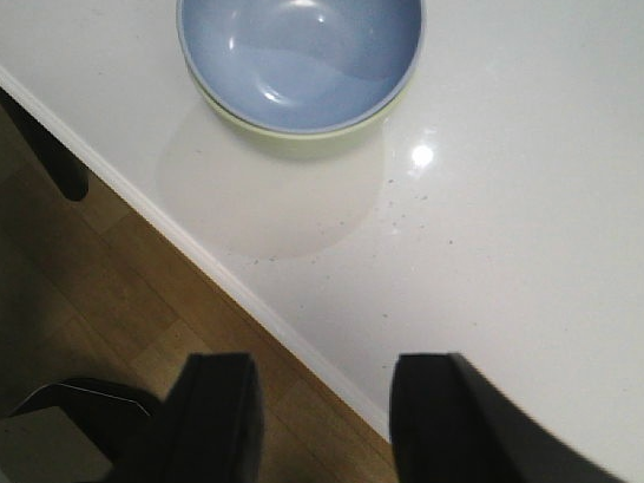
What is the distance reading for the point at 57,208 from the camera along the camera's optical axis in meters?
1.316

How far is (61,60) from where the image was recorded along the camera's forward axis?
0.392 m

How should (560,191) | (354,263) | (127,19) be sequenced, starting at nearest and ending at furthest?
(354,263) → (560,191) → (127,19)

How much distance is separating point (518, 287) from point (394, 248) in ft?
0.243

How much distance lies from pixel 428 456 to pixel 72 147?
1.134 ft

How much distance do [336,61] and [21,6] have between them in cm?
23.0

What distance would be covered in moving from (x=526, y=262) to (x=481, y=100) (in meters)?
0.116

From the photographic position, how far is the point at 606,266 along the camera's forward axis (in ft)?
1.134

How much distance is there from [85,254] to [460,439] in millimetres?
1305

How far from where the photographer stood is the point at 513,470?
75 millimetres

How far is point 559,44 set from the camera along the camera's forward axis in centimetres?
41.2

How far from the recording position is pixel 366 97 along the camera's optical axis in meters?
0.350

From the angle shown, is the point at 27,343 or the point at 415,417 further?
the point at 27,343

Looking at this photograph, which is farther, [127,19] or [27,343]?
[27,343]

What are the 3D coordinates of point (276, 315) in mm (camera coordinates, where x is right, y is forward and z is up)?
(-26, 327, -42)

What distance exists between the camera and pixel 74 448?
0.839 metres

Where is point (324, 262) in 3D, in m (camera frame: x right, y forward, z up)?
(0.002, 0.341, -0.012)

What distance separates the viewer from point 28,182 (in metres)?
1.341

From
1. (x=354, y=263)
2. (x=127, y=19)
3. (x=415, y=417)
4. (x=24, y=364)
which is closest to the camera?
(x=415, y=417)

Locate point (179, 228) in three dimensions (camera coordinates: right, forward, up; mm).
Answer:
(-85, 348, 8)

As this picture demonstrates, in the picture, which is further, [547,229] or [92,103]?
[92,103]

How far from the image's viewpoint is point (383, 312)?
330 millimetres
